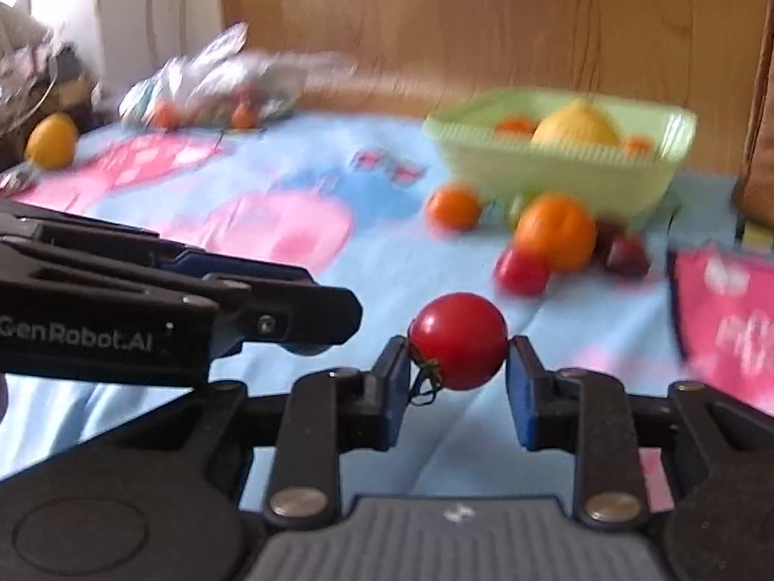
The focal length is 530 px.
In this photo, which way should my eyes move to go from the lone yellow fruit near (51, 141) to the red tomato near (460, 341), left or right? Right.
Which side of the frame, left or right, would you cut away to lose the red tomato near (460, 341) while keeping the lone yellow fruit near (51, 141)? Right.
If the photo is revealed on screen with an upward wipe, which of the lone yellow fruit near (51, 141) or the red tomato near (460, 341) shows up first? The red tomato.
